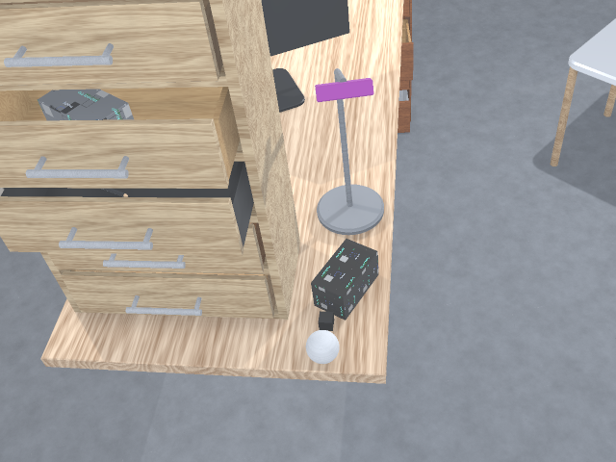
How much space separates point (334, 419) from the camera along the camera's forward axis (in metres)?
1.995

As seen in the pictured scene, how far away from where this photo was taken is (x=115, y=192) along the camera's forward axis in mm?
1119

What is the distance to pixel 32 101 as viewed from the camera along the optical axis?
3.596ft

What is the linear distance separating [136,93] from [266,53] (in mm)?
209

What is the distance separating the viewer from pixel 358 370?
116.8 centimetres

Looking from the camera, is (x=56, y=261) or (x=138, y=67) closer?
(x=138, y=67)

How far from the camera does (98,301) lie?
1259 millimetres

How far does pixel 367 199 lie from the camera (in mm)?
1416

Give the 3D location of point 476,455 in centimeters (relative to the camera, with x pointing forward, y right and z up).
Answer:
(187.9, 45.7, -60.8)

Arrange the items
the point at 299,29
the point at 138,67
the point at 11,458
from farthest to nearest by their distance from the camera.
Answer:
the point at 11,458, the point at 299,29, the point at 138,67

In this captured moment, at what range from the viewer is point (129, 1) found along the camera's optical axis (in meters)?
0.809

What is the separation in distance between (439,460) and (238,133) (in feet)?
4.142

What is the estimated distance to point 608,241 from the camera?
233.8 centimetres

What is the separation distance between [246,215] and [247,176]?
58 mm

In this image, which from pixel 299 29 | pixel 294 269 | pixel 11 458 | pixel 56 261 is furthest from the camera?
pixel 11 458

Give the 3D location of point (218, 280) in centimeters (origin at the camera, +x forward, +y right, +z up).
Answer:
(117.2, -15.0, -8.4)

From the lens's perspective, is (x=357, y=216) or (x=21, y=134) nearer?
(x=21, y=134)

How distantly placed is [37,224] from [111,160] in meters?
0.188

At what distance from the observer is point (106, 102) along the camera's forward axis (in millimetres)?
953

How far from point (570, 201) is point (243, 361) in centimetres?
168.3

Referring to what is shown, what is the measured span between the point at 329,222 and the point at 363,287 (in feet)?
0.598

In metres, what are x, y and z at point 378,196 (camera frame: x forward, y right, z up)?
(1.418, 0.144, 0.070)
